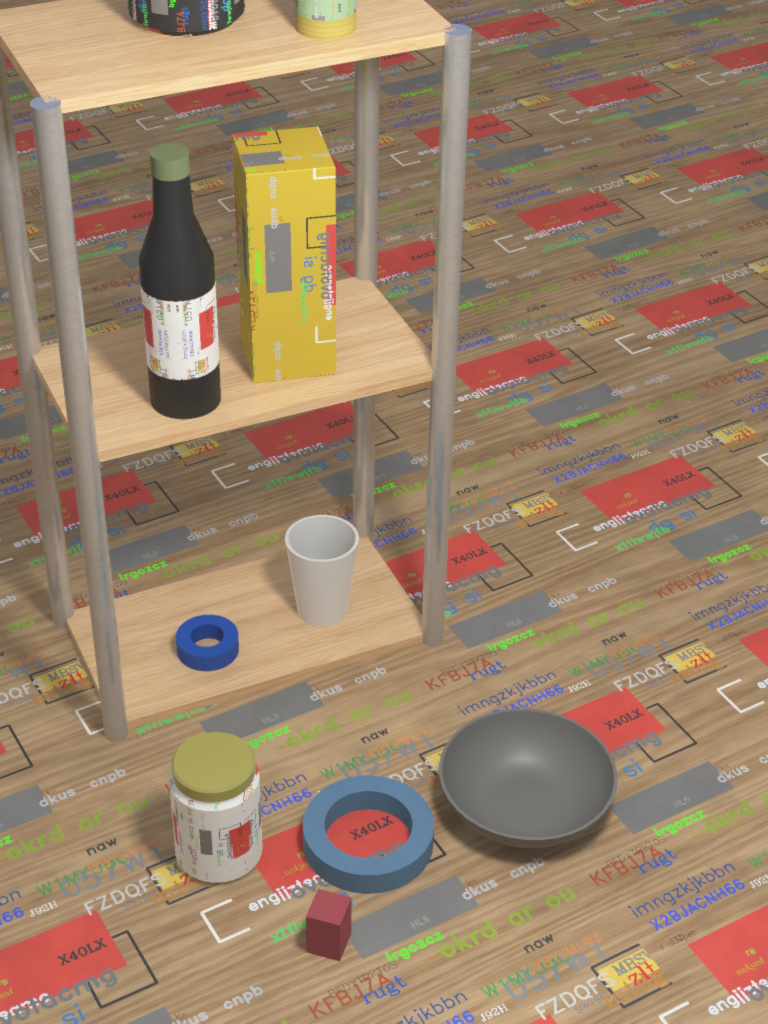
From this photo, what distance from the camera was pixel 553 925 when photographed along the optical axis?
1499 mm

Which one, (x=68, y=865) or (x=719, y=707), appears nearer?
(x=68, y=865)

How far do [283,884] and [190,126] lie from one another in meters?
1.415

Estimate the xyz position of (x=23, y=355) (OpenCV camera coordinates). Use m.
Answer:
(-0.315, -0.137, 1.576)

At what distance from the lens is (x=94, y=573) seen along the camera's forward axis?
1.529 metres

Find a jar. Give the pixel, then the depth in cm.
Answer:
(216, 807), 146.7 cm

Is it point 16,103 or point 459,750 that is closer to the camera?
point 459,750

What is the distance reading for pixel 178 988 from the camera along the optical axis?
1.445m

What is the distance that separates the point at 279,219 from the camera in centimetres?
145.4

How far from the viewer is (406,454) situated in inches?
79.01

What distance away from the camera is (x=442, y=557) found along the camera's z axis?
5.556 ft

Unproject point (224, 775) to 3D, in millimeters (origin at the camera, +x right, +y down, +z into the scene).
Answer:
(-130, 215, 1470)

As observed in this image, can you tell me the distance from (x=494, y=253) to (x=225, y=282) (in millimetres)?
354

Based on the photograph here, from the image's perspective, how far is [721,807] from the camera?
1604mm

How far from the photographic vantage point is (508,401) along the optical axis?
209.0cm

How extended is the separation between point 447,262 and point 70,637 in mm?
559

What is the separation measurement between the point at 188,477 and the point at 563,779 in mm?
583

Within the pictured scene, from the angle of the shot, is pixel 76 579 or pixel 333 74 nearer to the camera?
pixel 76 579
